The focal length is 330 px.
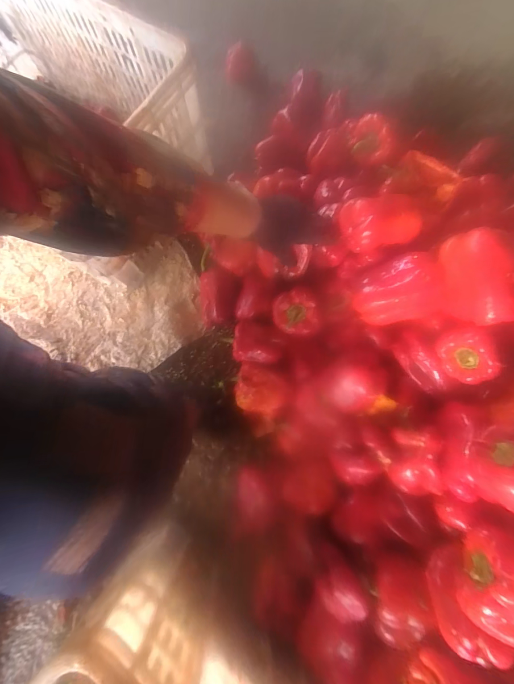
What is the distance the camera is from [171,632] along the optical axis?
1.341 ft

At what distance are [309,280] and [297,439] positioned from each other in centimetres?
26.7

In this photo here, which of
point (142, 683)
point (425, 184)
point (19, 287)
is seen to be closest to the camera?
point (142, 683)

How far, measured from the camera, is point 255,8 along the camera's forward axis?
1.020 metres

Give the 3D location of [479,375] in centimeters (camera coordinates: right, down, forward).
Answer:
(29.3, 3.9, 44.4)

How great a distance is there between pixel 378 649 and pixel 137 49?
902mm

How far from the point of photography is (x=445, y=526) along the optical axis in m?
0.471

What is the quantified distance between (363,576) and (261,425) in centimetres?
24.9

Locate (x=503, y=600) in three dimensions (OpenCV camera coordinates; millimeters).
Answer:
(241, 249, 359)

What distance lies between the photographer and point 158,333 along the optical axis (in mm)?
626

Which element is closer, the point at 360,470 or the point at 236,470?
the point at 360,470

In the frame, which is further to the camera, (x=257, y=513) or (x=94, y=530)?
(x=257, y=513)

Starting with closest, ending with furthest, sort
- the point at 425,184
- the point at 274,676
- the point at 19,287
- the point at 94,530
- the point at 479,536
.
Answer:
the point at 94,530, the point at 479,536, the point at 274,676, the point at 425,184, the point at 19,287

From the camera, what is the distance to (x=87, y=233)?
0.263 metres

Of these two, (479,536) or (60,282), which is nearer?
(479,536)

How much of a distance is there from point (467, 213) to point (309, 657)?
0.690 metres

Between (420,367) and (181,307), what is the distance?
16.83 inches

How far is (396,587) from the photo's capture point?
45.4 centimetres

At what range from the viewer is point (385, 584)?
1.510 ft

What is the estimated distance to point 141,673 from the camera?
12.91 inches

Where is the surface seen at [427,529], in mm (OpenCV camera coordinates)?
(227, 243, 474)

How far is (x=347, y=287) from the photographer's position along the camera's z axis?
542 millimetres

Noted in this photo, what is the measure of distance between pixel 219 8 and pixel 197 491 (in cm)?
152.7
